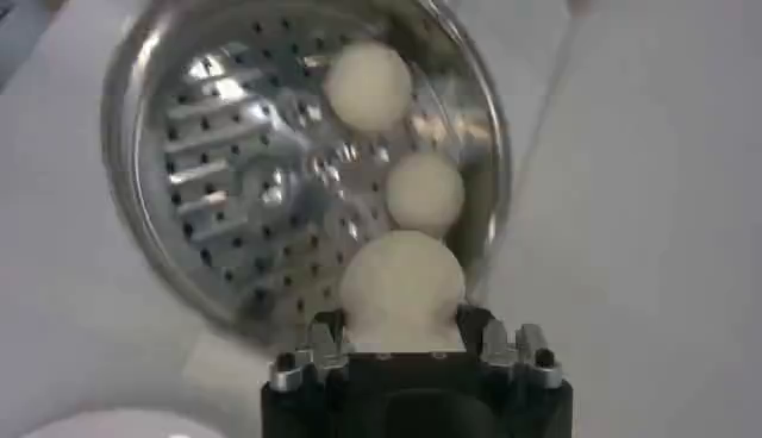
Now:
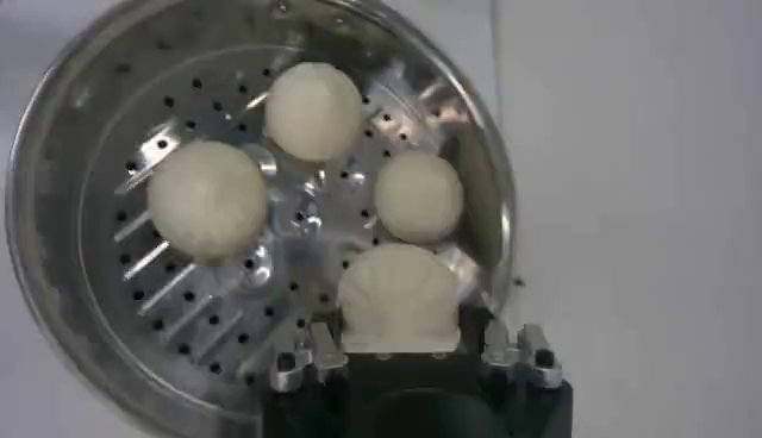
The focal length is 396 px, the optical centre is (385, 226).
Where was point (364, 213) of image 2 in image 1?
[375, 188]
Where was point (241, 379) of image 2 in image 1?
[222, 272]
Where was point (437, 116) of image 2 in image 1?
[467, 132]
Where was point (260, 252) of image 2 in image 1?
[276, 177]
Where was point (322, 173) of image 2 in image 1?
[354, 142]
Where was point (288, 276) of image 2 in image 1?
[293, 209]
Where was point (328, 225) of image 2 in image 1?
[342, 184]
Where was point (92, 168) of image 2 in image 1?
[176, 54]
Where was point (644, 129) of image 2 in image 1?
[639, 222]
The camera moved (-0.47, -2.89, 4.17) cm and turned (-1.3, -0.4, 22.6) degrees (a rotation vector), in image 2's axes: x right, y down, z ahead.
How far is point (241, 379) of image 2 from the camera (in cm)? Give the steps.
Match in image 1: (222, 272)
Lens distortion: small
Corrected for the turn = (222, 272) rotated by (1.3, 0.4, -22.6) degrees = (254, 321)
Parallax in y = 321 − 379 = -58 px
Pixels from centre = 321 − 226 = 95 px
Depth = (focal length × move down − pixels from centre × move ahead) ÷ parallax = (396 × (-2.89) − 95 × 4.17) ÷ (-58) = (-1144.44 − 396.15) ÷ (-58) = -1540.59 ÷ (-58) = 26.6 cm
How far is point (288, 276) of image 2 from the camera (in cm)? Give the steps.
Match in image 1: (293, 209)
Lens distortion: small
Corrected for the turn = (293, 209) rotated by (1.3, 0.4, -22.6) degrees = (295, 236)
Parallax in y = 236 − 276 = -40 px
Pixels from centre = 236 − 226 = 10 px
Depth = (focal length × move down − pixels from centre × move ahead) ÷ parallax = (396 × (-2.89) − 10 × 4.17) ÷ (-40) = (-1144.44 − 41.7) ÷ (-40) = -1186.14 ÷ (-40) = 29.7 cm
